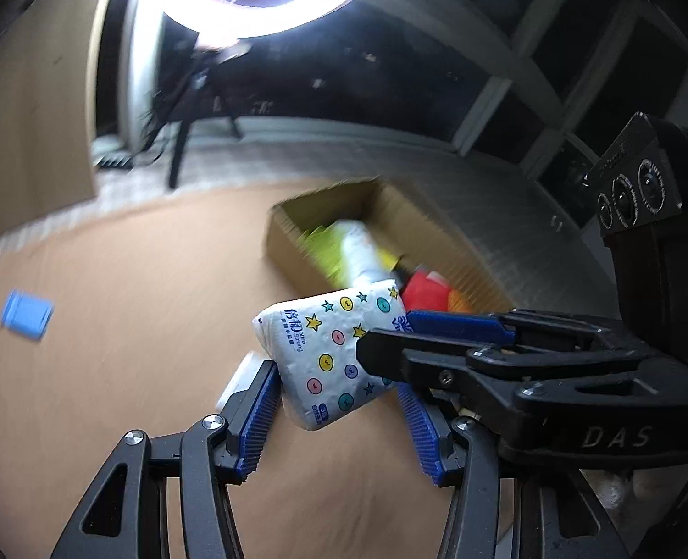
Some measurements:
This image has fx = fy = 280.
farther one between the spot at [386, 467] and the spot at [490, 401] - the spot at [386, 467]
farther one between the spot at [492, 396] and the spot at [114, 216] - the spot at [114, 216]
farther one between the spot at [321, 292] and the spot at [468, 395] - the spot at [321, 292]
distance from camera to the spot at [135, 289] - 0.216 m
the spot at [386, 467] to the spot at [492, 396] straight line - 0.189 m
